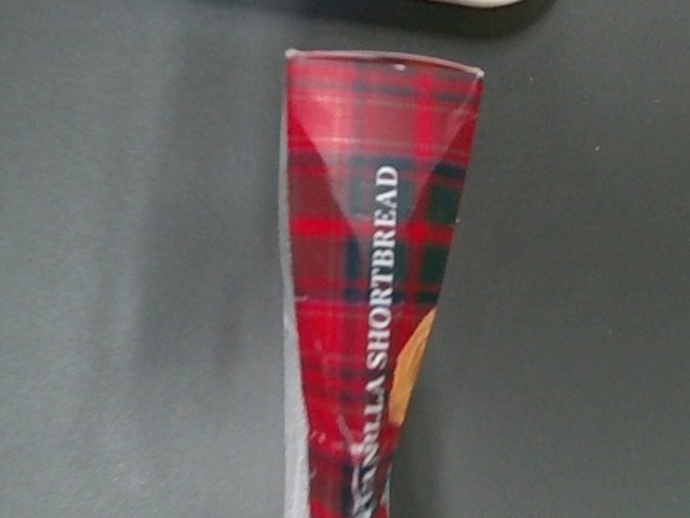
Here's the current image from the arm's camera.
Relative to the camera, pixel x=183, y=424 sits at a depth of 23.2 centimeters.
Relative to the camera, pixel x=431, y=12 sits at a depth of 23.3 centimeters.
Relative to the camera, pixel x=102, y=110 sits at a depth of 22.0 centimeters.
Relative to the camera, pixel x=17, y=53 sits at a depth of 21.6 centimeters.
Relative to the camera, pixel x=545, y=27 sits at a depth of 23.8 centimeters.
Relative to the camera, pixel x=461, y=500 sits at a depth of 24.9 centimeters.
